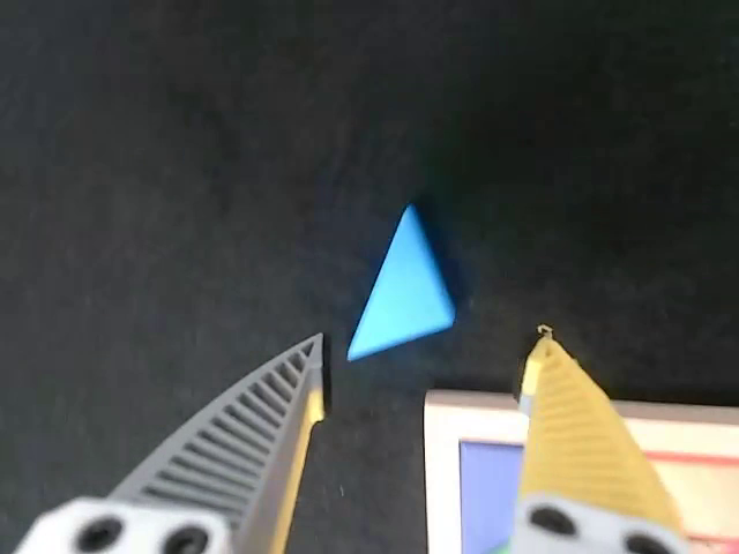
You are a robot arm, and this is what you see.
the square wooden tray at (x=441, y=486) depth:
19 centimeters
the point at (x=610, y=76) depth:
14 centimeters
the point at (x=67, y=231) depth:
21 centimeters
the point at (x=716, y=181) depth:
14 centimeters
